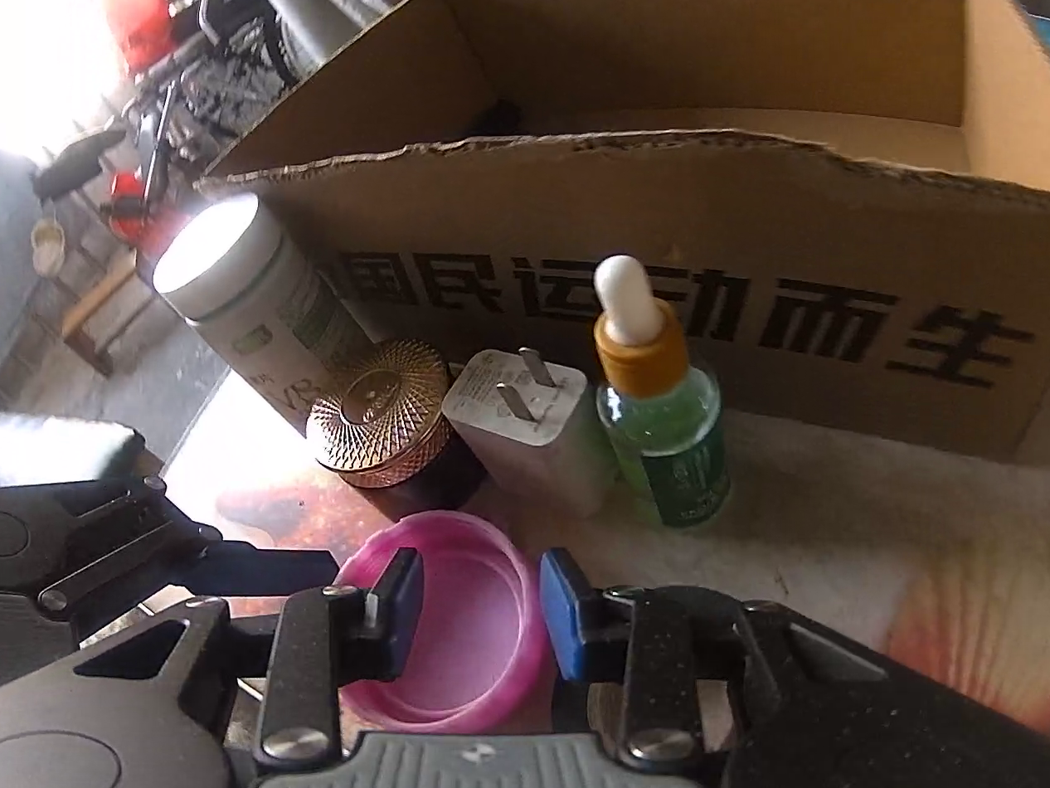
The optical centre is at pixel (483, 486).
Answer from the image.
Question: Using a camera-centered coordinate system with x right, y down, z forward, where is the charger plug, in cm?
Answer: (1.2, -0.2, 18.3)

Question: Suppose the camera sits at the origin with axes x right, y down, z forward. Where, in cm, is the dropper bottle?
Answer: (4.5, -0.4, 15.1)

